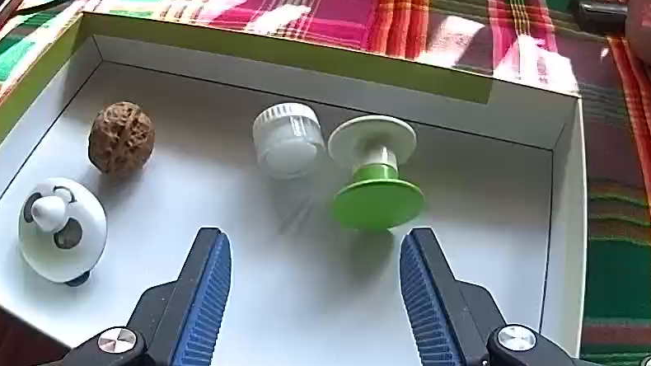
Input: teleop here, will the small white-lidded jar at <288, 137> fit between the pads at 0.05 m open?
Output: Yes.
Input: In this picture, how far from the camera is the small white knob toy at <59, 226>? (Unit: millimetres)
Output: 172 mm.
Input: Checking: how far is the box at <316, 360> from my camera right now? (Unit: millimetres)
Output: 157 mm.
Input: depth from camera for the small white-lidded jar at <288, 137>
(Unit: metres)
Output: 0.192 m.
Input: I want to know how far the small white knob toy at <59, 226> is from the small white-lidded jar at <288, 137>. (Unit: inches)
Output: 3.7 in.
